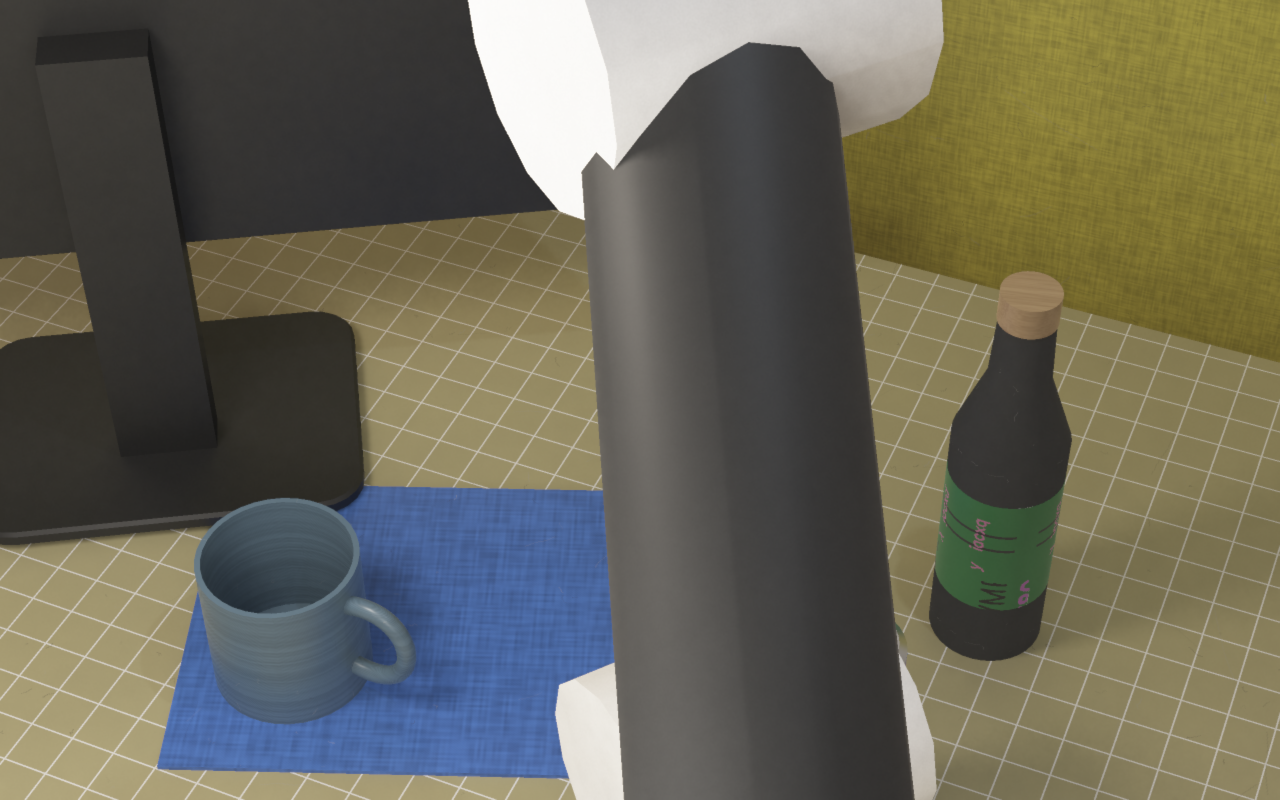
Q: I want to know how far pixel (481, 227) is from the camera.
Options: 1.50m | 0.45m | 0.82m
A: 1.50m
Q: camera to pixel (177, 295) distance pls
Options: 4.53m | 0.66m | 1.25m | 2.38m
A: 1.25m
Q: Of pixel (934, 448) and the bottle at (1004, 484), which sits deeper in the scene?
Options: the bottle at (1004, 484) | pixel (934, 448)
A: pixel (934, 448)
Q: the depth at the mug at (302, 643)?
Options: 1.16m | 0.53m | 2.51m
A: 1.16m
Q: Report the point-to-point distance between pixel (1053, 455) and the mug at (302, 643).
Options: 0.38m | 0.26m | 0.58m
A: 0.38m
